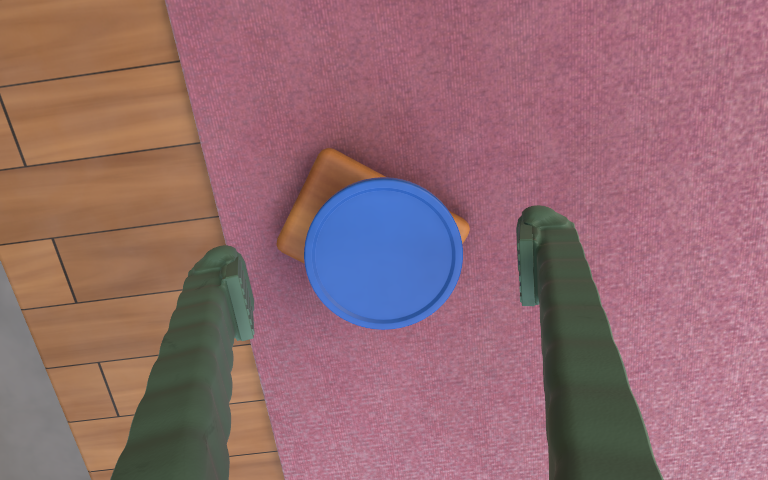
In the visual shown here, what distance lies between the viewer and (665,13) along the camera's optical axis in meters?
0.308

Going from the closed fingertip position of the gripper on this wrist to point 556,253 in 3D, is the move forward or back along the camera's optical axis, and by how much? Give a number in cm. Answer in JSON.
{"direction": "back", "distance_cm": 6.0}

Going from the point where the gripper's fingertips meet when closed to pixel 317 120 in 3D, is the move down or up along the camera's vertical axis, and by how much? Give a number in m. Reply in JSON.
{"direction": "up", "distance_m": 0.102}

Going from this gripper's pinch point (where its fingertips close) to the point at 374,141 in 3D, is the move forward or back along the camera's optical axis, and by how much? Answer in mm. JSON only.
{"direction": "forward", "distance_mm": 100}

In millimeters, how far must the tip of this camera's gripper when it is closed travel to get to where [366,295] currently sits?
55

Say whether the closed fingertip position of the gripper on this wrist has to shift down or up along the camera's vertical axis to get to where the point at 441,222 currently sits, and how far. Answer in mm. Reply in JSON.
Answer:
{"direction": "up", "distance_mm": 22}

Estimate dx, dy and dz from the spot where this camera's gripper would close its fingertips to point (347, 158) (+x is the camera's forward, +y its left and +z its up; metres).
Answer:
(0.087, 0.026, 0.072)

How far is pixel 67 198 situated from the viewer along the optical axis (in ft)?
1.157

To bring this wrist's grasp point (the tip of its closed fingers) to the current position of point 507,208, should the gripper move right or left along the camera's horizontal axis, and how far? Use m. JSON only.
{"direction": "right", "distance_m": 0.101}

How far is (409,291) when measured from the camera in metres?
0.281

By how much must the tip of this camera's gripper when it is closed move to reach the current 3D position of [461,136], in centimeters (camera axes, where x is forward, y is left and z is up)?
(9.9, -6.1, 9.1)

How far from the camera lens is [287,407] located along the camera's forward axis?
1.325 ft

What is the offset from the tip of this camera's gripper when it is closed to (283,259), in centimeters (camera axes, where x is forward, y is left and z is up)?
(12.8, 8.3, -0.5)

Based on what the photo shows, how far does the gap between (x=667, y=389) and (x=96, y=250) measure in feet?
1.710

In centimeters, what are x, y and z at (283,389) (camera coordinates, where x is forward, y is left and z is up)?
(39.8, 9.2, -13.7)

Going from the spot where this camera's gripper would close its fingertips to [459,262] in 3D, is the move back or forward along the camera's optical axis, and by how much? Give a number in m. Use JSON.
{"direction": "forward", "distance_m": 0.040}

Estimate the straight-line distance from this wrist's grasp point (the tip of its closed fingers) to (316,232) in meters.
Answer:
0.055

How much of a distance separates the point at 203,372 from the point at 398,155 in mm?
244

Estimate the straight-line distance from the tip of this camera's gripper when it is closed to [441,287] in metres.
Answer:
0.063

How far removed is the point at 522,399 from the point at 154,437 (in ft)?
1.206
